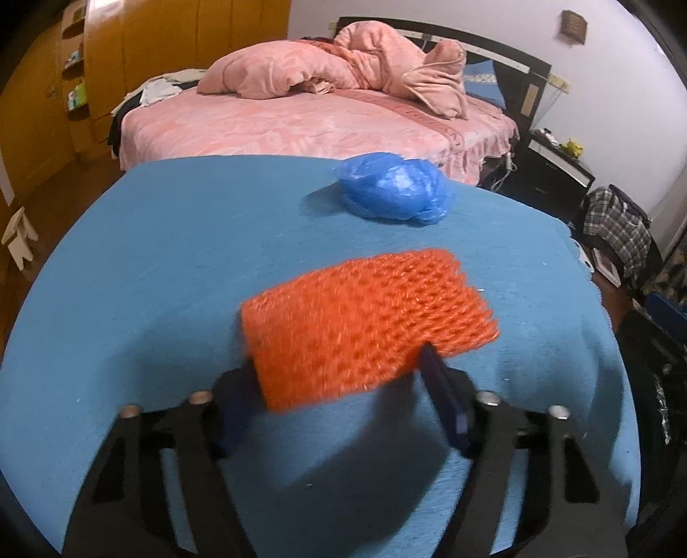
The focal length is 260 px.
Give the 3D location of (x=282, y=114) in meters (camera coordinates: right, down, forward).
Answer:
(-0.145, -0.388, 0.509)

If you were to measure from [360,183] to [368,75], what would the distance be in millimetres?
978

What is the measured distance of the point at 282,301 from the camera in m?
0.129

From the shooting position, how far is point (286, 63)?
0.542 metres

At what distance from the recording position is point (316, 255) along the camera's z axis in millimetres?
170

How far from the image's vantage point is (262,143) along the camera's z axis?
382mm

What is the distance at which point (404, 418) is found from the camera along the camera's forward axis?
110 millimetres

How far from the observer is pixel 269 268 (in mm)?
159

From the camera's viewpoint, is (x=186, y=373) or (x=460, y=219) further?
(x=460, y=219)

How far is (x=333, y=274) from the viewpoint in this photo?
0.460 ft

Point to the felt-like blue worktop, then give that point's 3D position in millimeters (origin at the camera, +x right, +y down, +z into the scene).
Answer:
(171, 257), at (-121, -18, 155)

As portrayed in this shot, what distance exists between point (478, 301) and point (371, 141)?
430 millimetres

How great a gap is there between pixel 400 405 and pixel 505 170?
162.9 centimetres

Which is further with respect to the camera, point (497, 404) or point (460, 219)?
point (460, 219)

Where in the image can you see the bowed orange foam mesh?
(365, 326)

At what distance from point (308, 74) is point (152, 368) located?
843 mm

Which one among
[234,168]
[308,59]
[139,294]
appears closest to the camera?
[139,294]

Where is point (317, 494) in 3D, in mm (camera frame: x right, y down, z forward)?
(-12, 89, 84)

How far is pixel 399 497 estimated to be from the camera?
0.085 metres
